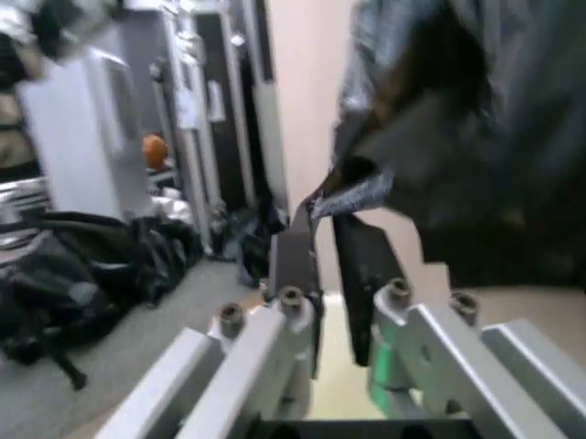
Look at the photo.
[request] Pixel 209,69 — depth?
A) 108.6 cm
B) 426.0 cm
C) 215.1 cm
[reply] A
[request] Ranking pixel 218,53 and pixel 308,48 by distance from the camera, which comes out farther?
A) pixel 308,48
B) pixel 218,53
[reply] B
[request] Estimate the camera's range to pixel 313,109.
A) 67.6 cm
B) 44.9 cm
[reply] A
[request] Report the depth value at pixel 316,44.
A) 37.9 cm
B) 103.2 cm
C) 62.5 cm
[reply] C
